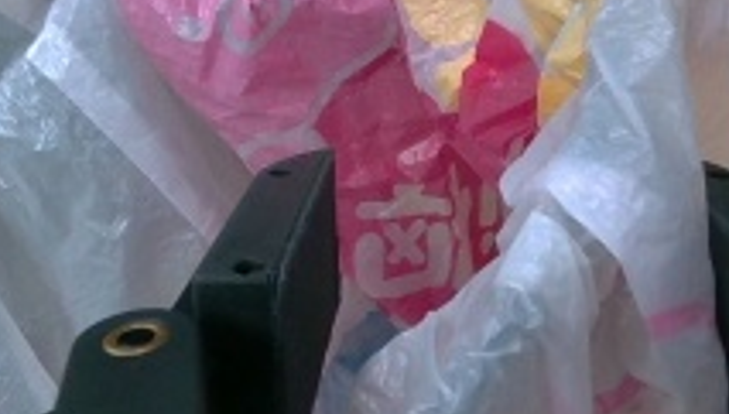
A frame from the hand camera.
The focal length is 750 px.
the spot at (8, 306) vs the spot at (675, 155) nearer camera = The spot at (675, 155).
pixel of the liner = (549, 265)
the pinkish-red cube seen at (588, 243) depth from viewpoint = Not in this picture.
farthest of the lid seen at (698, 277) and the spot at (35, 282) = No lid in view.
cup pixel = Can't see any cup.
